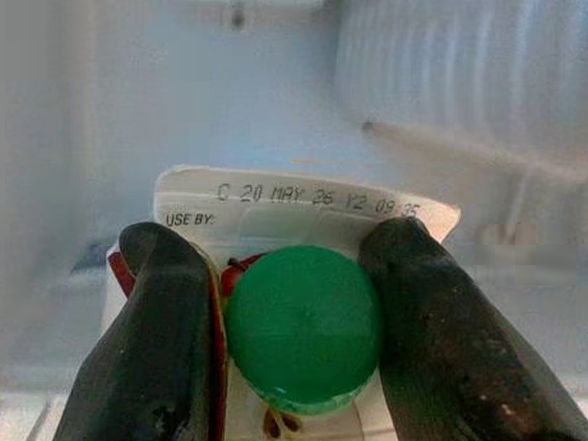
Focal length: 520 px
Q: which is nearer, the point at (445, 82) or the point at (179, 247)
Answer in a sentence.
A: In the depth comparison of the point at (445, 82) and the point at (179, 247), the closer one is the point at (179, 247).
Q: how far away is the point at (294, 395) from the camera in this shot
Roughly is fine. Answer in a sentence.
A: In camera coordinates, the point at (294, 395) has a depth of 3 inches.
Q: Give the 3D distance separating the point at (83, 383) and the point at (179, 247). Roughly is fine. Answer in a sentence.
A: distance from the point at (83, 383) to the point at (179, 247) is roughly 1 inch
